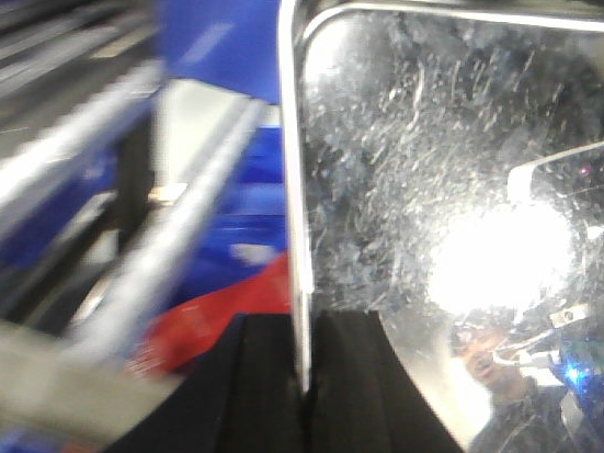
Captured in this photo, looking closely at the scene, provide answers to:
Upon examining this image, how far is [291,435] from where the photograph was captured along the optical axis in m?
0.080

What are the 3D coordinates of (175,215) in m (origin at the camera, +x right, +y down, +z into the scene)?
(-0.144, -0.013, 0.616)

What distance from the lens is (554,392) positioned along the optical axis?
0.523 ft

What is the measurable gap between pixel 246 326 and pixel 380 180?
0.068 metres

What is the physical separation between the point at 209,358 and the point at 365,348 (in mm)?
27

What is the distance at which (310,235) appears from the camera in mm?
154

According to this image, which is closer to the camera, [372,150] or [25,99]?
[372,150]

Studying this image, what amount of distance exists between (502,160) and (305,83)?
6.3 centimetres

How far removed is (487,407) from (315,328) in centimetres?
7.7

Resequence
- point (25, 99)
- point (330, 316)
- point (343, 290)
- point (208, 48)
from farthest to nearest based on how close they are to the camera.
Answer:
point (208, 48), point (25, 99), point (343, 290), point (330, 316)

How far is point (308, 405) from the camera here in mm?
88

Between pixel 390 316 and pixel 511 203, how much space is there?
1.97 inches

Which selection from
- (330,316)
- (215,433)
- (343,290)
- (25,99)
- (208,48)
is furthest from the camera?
(208,48)

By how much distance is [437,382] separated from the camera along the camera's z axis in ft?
0.508

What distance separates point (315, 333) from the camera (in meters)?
0.104

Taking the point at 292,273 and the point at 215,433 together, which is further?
the point at 292,273

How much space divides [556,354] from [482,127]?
0.069 metres

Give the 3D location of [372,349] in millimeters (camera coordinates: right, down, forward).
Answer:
(12, 21, 96)

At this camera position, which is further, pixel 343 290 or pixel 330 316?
pixel 343 290

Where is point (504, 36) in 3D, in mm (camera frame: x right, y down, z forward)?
(64, -60, 169)

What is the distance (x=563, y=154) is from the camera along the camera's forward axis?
166 mm

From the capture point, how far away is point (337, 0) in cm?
16.6

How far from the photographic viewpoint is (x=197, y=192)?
2.229 feet
